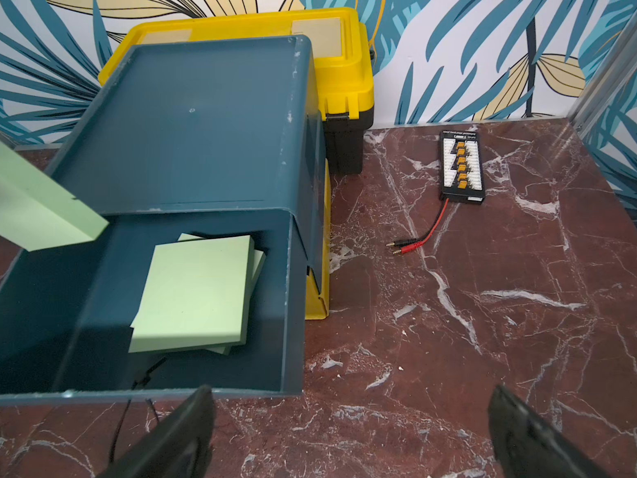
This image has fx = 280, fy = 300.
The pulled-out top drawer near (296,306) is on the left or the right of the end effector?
Left
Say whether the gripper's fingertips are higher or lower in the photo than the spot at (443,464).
Higher
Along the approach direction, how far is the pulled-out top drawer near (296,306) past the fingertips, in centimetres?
7.5 centimetres
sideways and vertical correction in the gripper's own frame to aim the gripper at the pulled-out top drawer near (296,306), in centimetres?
3.5 centimetres left and 2.3 centimetres down
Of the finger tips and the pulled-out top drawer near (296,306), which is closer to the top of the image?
The pulled-out top drawer near (296,306)
